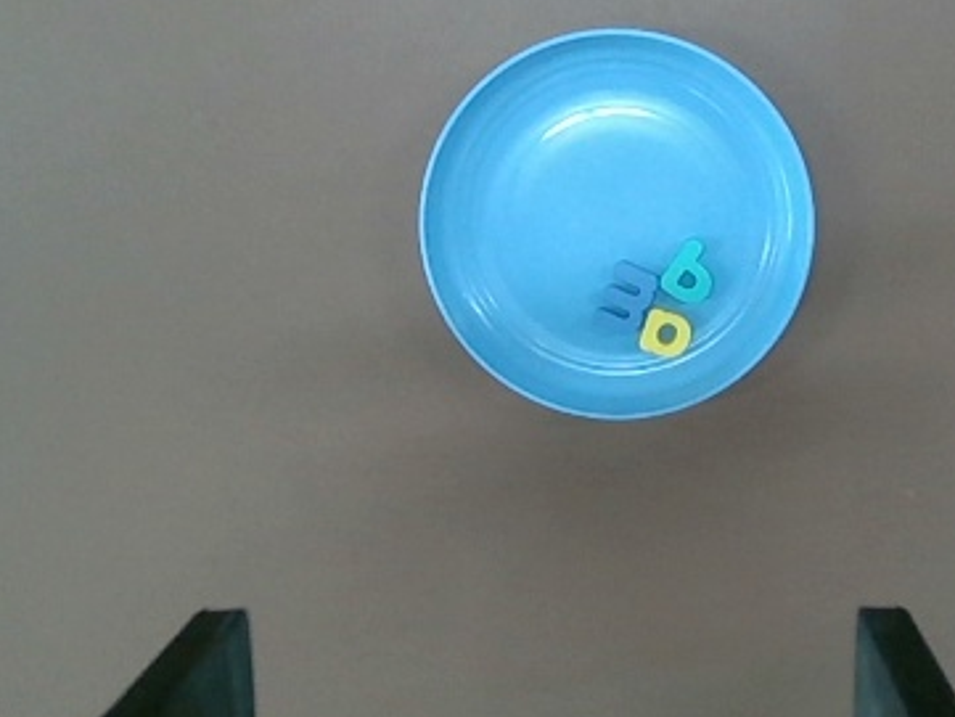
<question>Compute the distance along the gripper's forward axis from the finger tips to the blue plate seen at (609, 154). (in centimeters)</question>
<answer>Roughly 37.1 cm</answer>
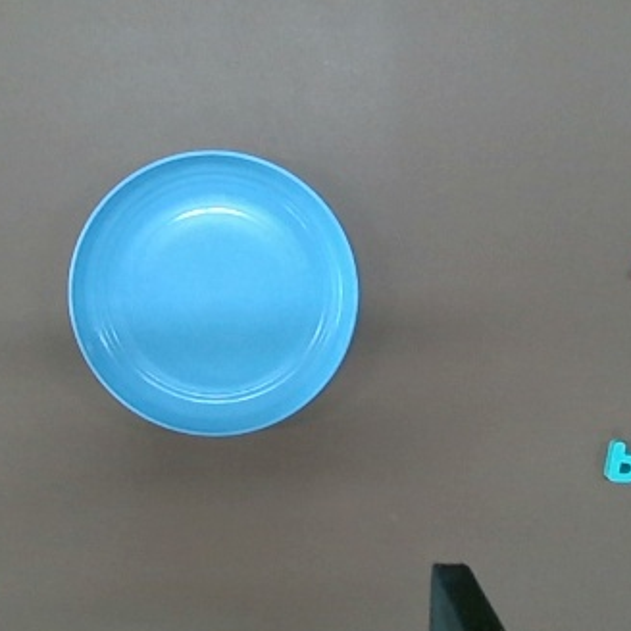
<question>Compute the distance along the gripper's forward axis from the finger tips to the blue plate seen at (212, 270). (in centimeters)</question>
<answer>Roughly 36.8 cm</answer>
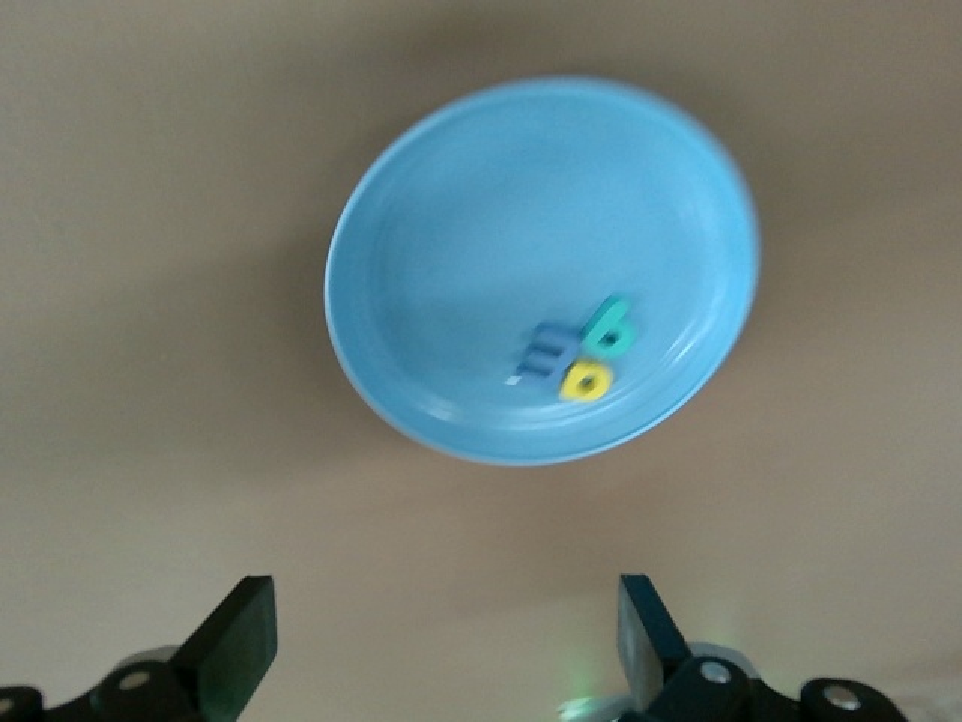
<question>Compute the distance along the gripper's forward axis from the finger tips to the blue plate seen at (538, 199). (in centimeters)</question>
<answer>Roughly 10.8 cm</answer>
